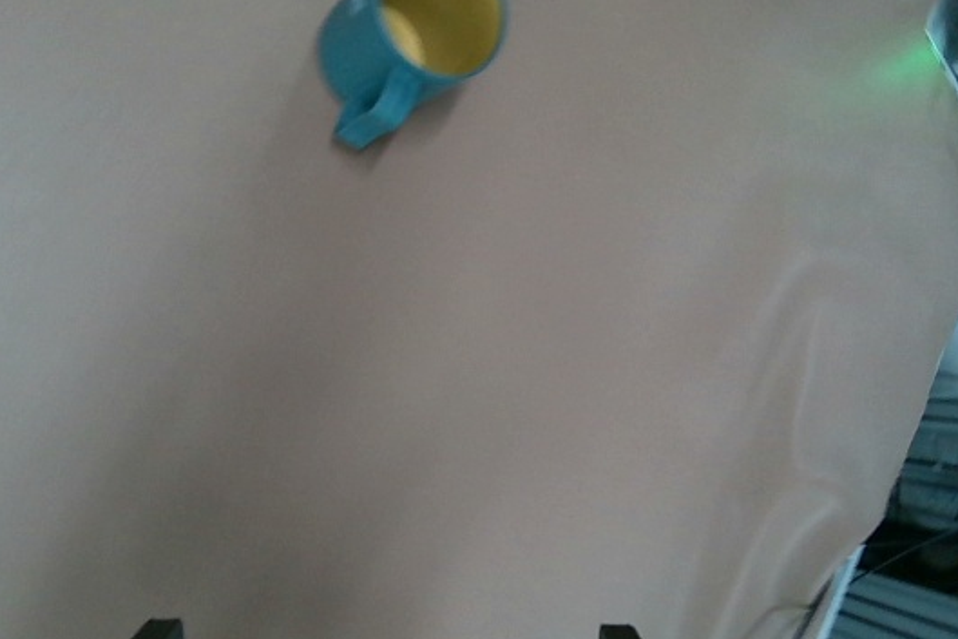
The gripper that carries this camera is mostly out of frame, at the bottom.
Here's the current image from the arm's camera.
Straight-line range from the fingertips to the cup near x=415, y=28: 0.386 m.
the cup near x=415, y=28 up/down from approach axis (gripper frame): Up: 0.250 m.
